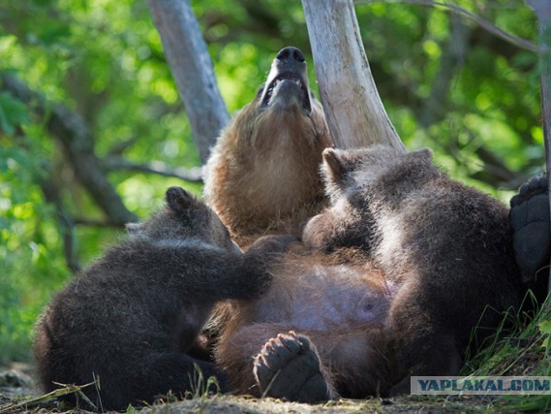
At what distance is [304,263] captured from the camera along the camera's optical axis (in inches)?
403

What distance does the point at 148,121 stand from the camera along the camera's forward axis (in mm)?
30566

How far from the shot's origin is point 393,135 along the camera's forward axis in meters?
11.9

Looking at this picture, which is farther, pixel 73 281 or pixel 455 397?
pixel 73 281

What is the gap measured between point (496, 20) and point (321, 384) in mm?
16465

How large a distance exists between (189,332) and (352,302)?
0.91 m

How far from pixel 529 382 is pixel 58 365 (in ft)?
8.17

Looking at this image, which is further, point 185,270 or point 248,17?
point 248,17

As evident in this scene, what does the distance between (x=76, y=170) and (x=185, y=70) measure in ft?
25.8

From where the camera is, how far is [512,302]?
889 cm

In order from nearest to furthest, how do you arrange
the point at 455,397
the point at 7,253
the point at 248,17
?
the point at 455,397 → the point at 7,253 → the point at 248,17

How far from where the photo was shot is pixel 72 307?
9.06 meters

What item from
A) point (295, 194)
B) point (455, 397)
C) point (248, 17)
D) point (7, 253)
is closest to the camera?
point (455, 397)

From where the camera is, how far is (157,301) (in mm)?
9231

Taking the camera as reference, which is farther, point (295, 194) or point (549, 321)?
point (295, 194)

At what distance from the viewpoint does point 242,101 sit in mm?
25826

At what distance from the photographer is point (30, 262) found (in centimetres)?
1797

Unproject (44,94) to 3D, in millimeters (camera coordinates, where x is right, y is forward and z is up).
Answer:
(-2687, 20547, 1304)

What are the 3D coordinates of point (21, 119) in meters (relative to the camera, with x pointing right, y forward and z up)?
(-2.21, 15.44, 0.76)

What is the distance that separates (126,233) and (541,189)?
3040mm

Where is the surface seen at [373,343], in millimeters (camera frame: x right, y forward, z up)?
(493, 8933, -688)

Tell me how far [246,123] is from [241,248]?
1.45 metres

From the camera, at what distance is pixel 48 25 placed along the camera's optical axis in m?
19.2
